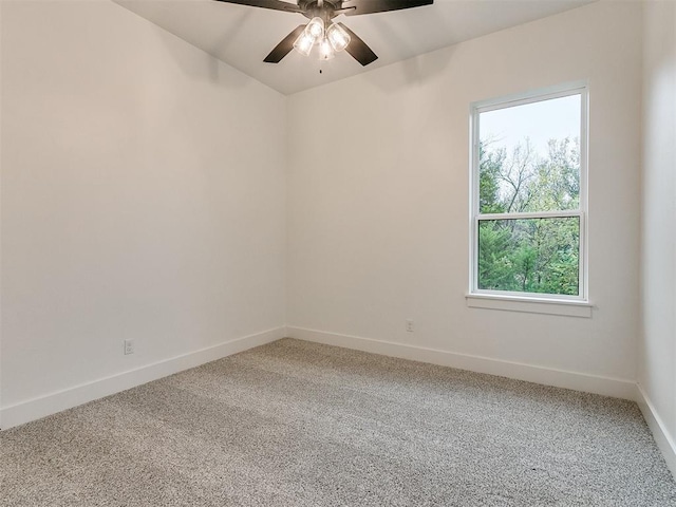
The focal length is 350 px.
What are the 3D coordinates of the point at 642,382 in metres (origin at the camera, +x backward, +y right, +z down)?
(-2.29, 2.00, 0.85)

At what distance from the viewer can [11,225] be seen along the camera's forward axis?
2.08 m

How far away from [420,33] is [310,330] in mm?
3118

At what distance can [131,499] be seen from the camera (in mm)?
1479

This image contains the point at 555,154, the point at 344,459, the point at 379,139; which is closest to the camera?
the point at 344,459

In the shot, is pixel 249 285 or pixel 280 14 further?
pixel 249 285

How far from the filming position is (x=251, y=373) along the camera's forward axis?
2969mm

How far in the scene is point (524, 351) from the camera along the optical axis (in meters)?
2.82

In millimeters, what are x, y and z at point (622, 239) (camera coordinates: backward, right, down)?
(-2459, 2014, -101)

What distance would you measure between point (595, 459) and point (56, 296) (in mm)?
3282

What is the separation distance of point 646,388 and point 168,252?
3563 millimetres

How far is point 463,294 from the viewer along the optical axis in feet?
10.1

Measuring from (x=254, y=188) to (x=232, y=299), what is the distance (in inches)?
47.4

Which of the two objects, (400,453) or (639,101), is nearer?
(400,453)

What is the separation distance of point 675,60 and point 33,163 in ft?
11.9

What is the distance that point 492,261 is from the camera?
308cm

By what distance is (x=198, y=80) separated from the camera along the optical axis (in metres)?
3.16

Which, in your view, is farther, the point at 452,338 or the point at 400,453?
the point at 452,338

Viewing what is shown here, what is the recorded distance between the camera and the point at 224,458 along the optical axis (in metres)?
1.76

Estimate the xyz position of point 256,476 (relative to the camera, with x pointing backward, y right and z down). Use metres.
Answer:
(-1.62, -0.38, 1.04)

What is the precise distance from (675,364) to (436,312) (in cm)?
171

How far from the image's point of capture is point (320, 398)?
2.49 metres

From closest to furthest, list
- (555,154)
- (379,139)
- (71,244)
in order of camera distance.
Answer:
(71,244)
(555,154)
(379,139)
